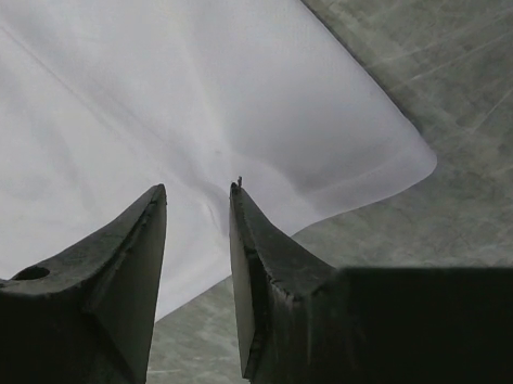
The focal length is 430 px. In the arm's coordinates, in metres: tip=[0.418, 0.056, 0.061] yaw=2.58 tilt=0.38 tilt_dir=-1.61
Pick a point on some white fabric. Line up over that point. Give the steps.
White fabric: pixel (76, 47)
Spot straight below the gripper: (221, 131)
Gap right in the picture ≈ -0.063 m
Gap up in the picture ≈ 0.034 m
Picture right, in the arm's axes = (cos(yaw), sin(yaw)) = (cos(2.58), sin(2.58)) = (-0.846, 0.533)
Picture up, in the arm's axes = (-sin(yaw), cos(yaw)) = (-0.533, -0.846)
Move = gap right * picture right + gap up * picture up = -0.063 * (-0.846, 0.533) + 0.034 * (-0.533, -0.846) = (0.035, -0.062) m
Target = tip + move = (0.418, 0.056) + (0.035, -0.062) = (0.453, -0.006) m
Length of the move = sqrt(0.035^2 + (-0.062)^2) = 0.071 m
Lined up before moving (within 0.02 m)? 0.071 >= 0.02, so no
